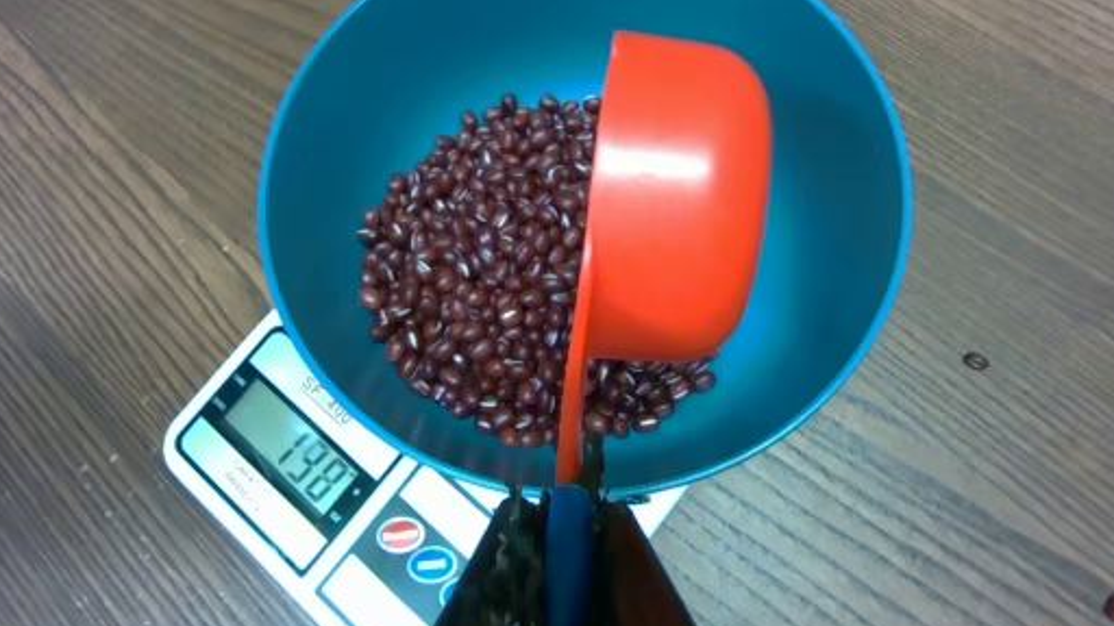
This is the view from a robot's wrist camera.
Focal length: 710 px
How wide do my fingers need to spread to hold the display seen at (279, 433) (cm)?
1.9 cm

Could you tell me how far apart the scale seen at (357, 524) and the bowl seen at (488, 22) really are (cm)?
17.3 cm

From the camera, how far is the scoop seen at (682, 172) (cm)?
12.2 cm

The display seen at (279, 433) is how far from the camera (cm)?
24.7 cm

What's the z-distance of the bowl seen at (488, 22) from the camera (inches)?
9.2 in

